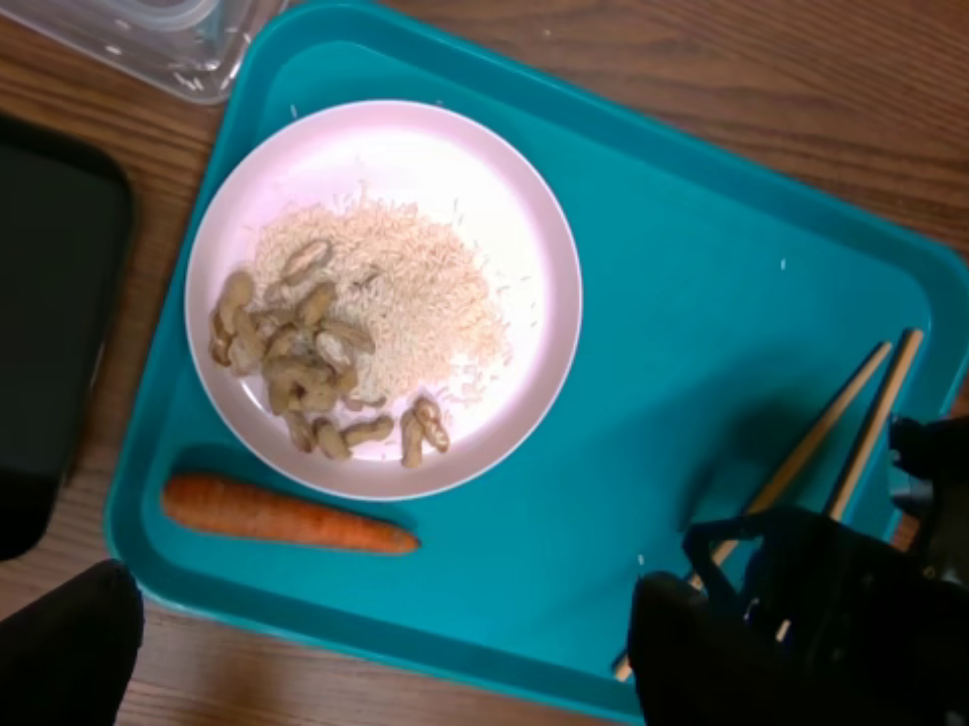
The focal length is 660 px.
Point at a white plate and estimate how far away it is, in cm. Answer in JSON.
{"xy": [388, 150], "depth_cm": 30.8}
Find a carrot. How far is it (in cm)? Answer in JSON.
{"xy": [217, 505], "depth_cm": 30.6}
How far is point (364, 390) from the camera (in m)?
0.32
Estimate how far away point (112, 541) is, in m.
0.31
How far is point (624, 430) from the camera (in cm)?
35.1
